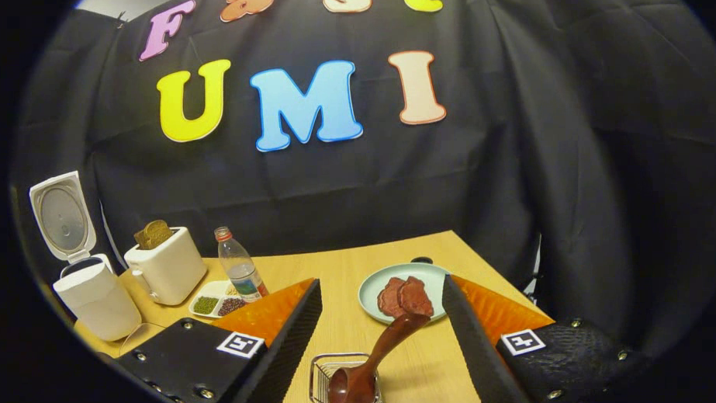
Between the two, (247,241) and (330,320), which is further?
(247,241)

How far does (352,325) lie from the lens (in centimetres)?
41.6

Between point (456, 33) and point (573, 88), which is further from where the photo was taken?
point (456, 33)

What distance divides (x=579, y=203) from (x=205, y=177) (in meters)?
1.20

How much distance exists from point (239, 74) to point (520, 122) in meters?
0.97

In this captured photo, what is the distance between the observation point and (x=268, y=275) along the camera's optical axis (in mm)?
633

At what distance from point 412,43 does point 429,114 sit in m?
0.31

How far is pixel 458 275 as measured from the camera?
1.626ft

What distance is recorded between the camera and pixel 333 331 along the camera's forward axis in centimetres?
40.4

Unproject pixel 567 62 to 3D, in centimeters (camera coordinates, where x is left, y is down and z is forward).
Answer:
(-60.8, -44.4, 42.4)

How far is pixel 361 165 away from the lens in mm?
784

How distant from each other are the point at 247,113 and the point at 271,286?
0.60m

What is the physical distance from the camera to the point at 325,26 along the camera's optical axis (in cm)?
67.3

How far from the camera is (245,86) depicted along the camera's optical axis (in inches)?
27.78

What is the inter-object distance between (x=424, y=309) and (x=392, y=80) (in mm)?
742

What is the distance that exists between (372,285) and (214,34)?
107.0 cm

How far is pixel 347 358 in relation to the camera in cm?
33.4

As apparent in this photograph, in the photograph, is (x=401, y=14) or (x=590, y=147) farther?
(x=401, y=14)

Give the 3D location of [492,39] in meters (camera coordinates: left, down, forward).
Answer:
(-0.488, -0.667, 0.644)

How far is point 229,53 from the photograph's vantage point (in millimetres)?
660

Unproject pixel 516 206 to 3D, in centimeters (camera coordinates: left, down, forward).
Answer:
(-53.1, 3.2, 73.2)
